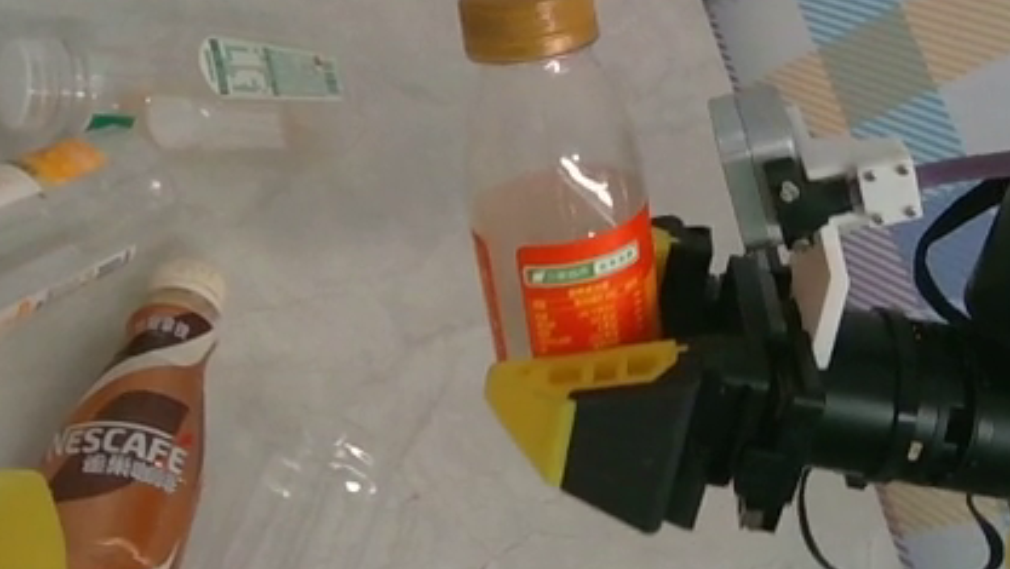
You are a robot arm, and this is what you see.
- Which is narrower when measured in real life, the orange label at (592, 291) or the plastic bottle at (558, 199)?
= orange label
- Which way in the image, up or down, should the robot move the white-green label at (245, 71) to put it at the plastic bottle at (558, 199)?
= down
- Is the white-green label at (245, 71) farther from or closer to the camera than the plastic bottle at (558, 199)? State which.
= farther
- Down or up: in the picture, where is the orange label at (592, 291) compared with the plastic bottle at (558, 199)?
= down
